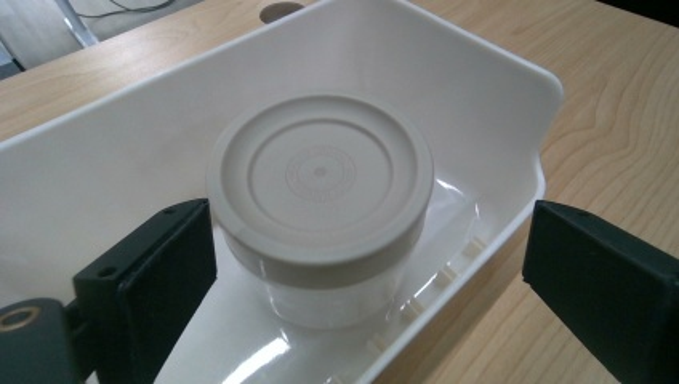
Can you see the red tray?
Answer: Nope
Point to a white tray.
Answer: (481, 72)
